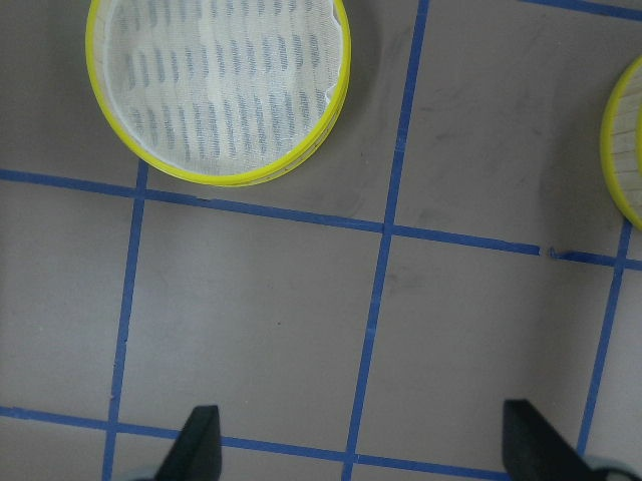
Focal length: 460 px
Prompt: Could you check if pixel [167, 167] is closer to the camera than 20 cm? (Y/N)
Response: N.

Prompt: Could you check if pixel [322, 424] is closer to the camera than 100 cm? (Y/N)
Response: Y.

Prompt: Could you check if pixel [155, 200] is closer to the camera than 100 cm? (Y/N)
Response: Y.

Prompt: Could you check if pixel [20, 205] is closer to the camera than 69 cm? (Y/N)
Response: Y.

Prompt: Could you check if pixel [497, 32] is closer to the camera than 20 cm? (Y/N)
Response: N.

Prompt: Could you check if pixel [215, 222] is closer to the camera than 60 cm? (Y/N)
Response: Y.

